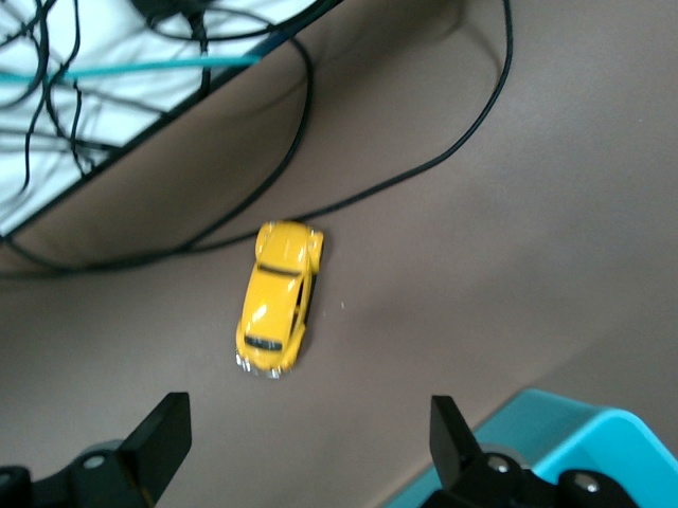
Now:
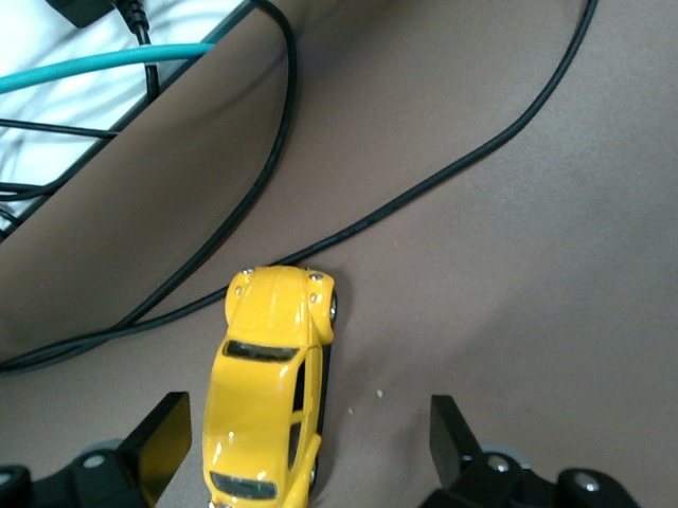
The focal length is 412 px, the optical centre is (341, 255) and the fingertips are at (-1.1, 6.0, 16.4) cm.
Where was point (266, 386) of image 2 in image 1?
[281, 290]
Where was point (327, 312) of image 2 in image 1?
[318, 254]
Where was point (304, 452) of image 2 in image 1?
[297, 330]
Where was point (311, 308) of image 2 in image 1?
[310, 250]
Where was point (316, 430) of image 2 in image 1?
[304, 320]
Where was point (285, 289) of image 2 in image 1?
[295, 236]
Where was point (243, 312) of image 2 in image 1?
[268, 247]
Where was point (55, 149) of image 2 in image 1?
[127, 118]
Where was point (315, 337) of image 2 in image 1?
[309, 268]
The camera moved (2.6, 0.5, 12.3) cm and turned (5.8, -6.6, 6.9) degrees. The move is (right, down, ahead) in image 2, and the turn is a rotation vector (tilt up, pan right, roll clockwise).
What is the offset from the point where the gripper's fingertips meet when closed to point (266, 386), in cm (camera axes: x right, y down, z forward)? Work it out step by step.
Match in image 1: (281, 290)
Lens distortion: small
Corrected for the turn = (281, 290) rotated by (-5.8, 6.6, -6.9) degrees = (335, 336)
Parallax in x = 335 - 266 = 69 px
Pixels from centre = 335 - 341 = -6 px
Depth = (focal length * move right - pixels from centre * move ahead) / parallax = (412 * 2.6 - (-6) * 12.3) / 69 = (1071.2 - (-73.8)) / 69 = 1145 / 69 = 16.6 cm
Right of the camera = (x - centre x) * depth / focal length = (266 - 341) * 16.6 / 412 = -3.0 cm
Down from the camera = (y - centre y) * depth / focal length = (386 - 255) * 16.6 / 412 = 5.3 cm
Offset = (right, down, depth) - fingertips = (-3.0, 5.3, 16.6) - (-1.1, 6.0, 16.4) = (-1.9, -0.7, 0.2) cm
Between the fingers? yes
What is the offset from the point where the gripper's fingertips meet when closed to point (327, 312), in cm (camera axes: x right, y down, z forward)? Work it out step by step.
Match in image 1: (318, 254)
Lens distortion: small
Corrected for the turn = (318, 254) rotated by (-5.8, 6.6, -6.9) degrees = (368, 296)
Parallax in x = 368 - 327 = 41 px
Pixels from centre = 368 - 341 = 27 px
Depth = (focal length * move right - pixels from centre * move ahead) / parallax = (412 * 2.6 - 27 * 12.3) / 41 = (1071.2 - 332.1) / 41 = 739.1 / 41 = 18.0 cm
Right of the camera = (x - centre x) * depth / focal length = (327 - 341) * 18.0 / 412 = -0.6 cm
Down from the camera = (y - centre y) * depth / focal length = (312 - 255) * 18.0 / 412 = 2.5 cm
Offset = (right, down, depth) - fingertips = (-0.6, 2.5, 18.0) - (-1.1, 6.0, 16.4) = (0.5, -3.5, 1.6) cm
Between the fingers? no
